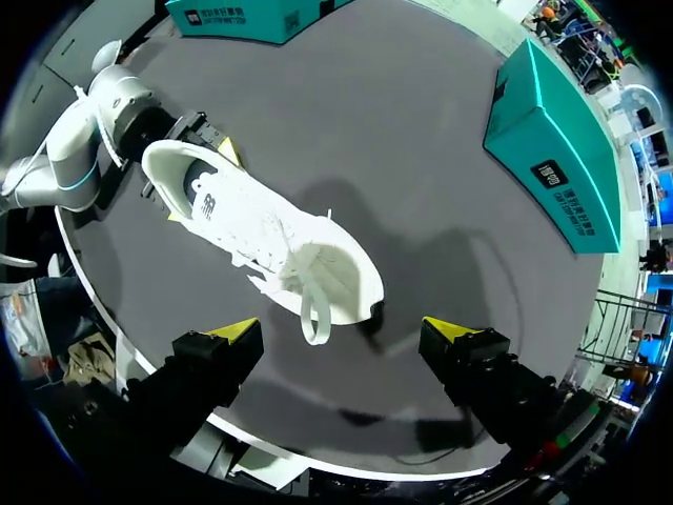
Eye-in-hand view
From the lens, the spot at 406,399 is about 10.4 in away.
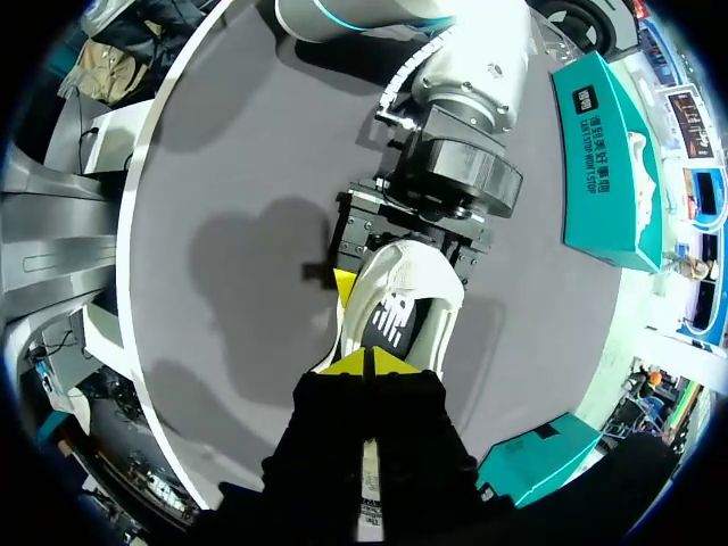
From the lens, the spot at 503,422 is about 12.4 in away.
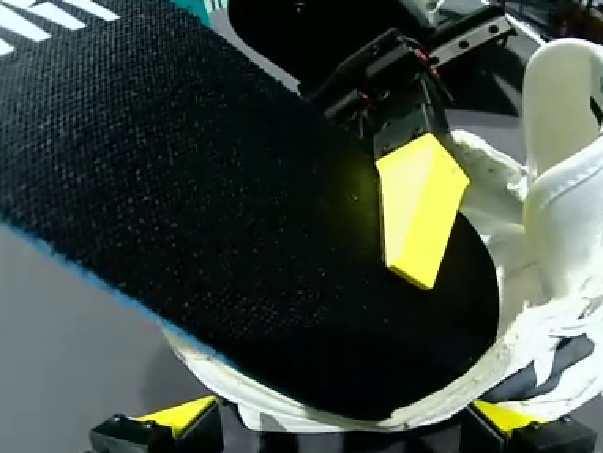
From the lens, the spot at 411,81 is about 4.5 in away.
